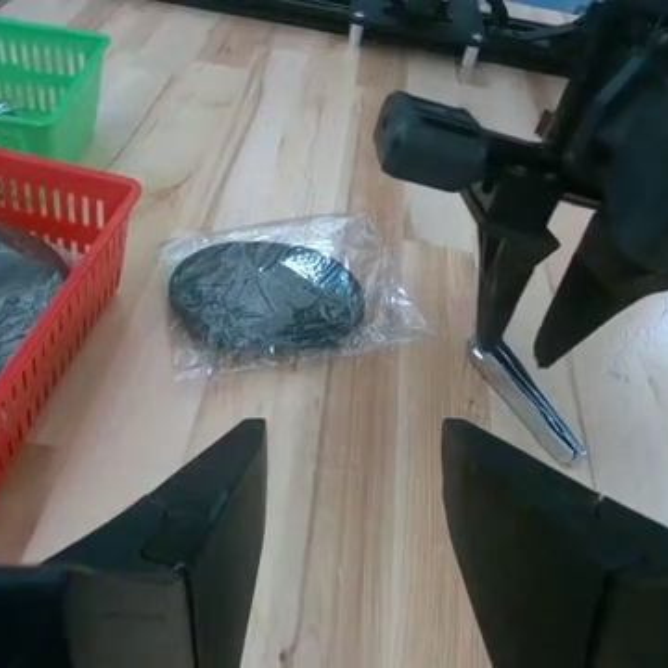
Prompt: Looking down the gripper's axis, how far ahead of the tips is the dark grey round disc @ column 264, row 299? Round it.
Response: 19 cm from the fingertips.

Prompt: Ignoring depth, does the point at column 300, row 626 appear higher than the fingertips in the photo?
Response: No.

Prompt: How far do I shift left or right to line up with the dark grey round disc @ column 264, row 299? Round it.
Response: Best guess: 3 cm to the left.

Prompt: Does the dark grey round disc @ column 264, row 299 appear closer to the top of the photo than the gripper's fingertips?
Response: Yes.

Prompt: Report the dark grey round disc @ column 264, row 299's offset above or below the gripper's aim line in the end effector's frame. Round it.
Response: It's 3 cm down.

